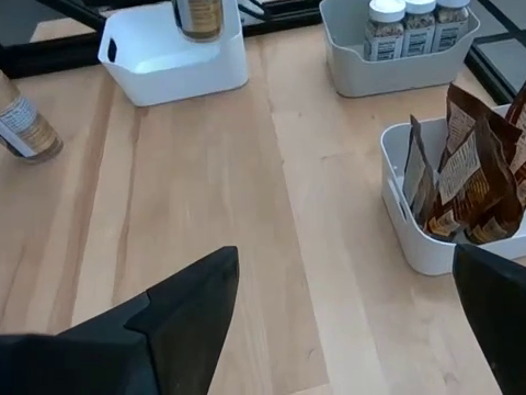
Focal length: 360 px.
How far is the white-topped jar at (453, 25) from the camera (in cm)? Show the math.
Actual span ~ 4.4 cm
Edges: (436, 24), (468, 27)
Apparent span = sqrt((468 - 436)**2 + (27 - 24)**2) = 32 px
Depth = focal length * actual span / apparent span = 360 * 4.4 / 32 = 49.5 cm
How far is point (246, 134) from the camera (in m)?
0.478
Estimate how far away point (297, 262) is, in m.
0.363
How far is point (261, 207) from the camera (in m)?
0.406
